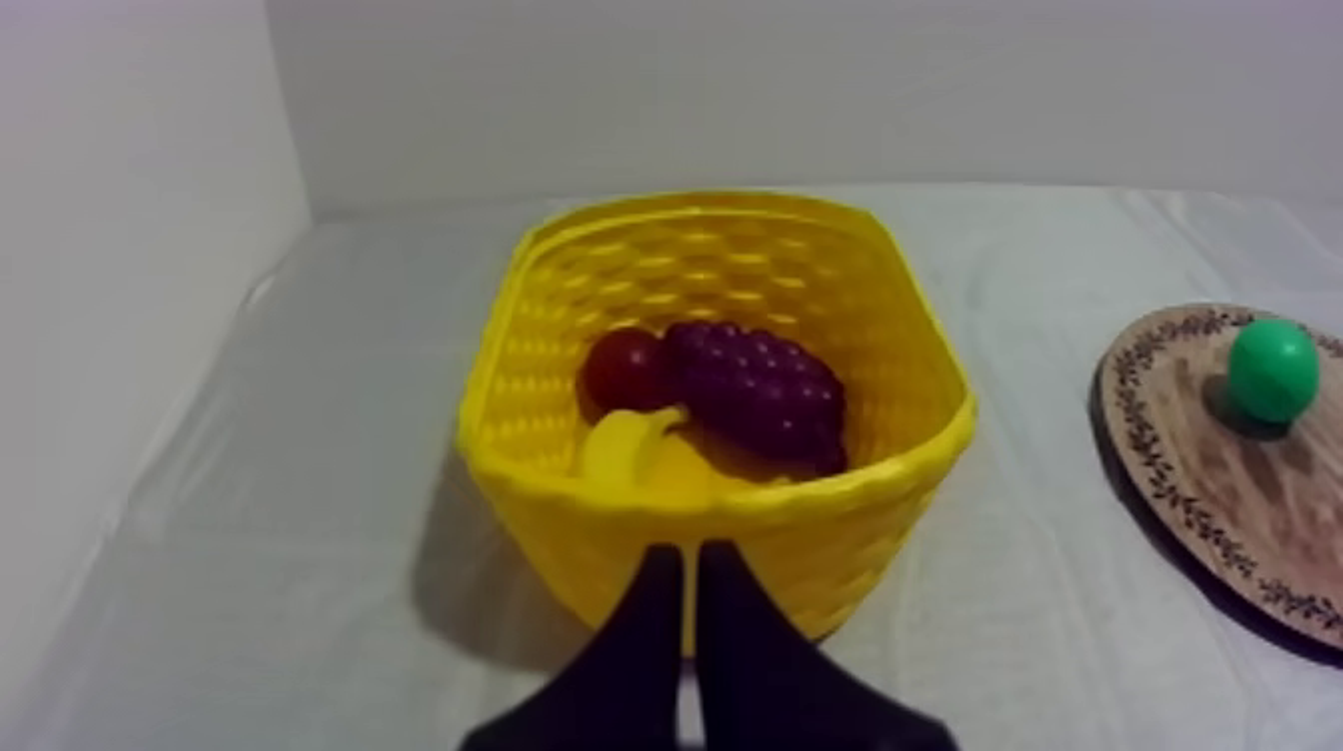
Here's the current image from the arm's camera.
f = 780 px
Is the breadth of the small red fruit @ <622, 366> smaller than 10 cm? yes
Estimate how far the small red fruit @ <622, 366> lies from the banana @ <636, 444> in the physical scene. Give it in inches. About 2.0 in, straight-line.
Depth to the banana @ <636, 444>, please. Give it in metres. Around 0.368 m.
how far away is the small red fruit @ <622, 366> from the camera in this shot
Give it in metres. Approximately 0.403 m.
